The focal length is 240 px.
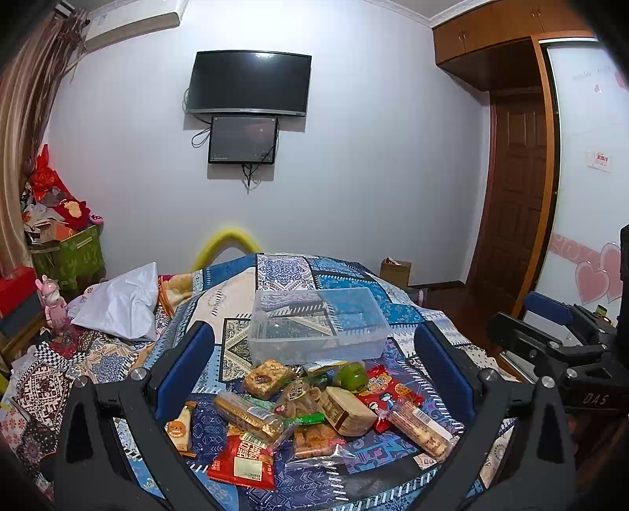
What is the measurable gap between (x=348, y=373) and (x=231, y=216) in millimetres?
1299

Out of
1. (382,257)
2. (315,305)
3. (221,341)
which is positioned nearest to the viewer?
(221,341)

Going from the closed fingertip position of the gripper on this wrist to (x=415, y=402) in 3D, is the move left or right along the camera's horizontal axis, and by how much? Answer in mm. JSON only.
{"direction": "right", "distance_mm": 153}

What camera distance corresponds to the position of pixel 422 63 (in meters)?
1.347

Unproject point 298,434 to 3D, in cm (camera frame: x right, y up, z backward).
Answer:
(-2.2, -23.5, -25.0)

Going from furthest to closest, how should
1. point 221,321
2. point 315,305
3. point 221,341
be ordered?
point 315,305, point 221,321, point 221,341

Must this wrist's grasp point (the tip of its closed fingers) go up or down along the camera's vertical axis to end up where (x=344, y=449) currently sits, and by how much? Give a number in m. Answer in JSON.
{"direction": "down", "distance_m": 0.208}

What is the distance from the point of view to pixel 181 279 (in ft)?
2.564

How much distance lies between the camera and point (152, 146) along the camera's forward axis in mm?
1143

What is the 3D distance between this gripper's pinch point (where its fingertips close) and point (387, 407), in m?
0.265

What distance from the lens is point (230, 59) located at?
102.1 cm

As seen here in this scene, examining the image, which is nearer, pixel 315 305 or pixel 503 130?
pixel 315 305

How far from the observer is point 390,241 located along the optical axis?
1779 mm

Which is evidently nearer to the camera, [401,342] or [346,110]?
[401,342]

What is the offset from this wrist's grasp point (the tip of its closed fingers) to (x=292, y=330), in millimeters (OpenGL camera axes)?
(-50, -133, -382)

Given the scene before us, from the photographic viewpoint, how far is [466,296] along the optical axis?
1988mm

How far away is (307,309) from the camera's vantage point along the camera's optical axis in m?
0.574

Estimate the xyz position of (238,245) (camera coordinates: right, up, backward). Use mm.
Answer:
(-487, 54, -1480)

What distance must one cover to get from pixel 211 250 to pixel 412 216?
4.842 ft

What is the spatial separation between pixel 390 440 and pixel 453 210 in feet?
6.722

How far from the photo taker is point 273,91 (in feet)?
3.818

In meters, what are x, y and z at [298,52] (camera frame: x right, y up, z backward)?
(-0.110, 1.305, -1.165)

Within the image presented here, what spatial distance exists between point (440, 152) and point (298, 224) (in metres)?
1.281

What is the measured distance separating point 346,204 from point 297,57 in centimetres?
103.8

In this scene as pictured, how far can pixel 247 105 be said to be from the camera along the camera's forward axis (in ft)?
3.804

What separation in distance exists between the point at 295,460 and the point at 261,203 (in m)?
1.395

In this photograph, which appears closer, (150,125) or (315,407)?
(315,407)
